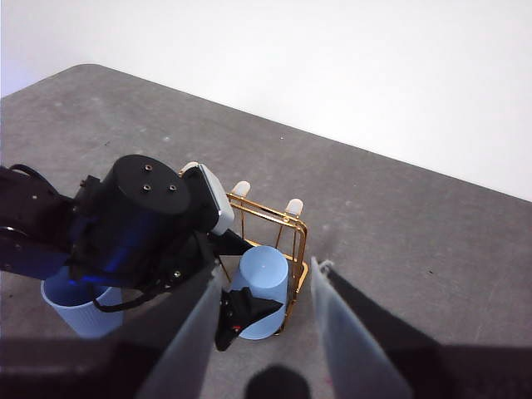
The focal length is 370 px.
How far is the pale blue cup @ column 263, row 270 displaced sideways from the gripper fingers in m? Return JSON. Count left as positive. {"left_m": 0.009}
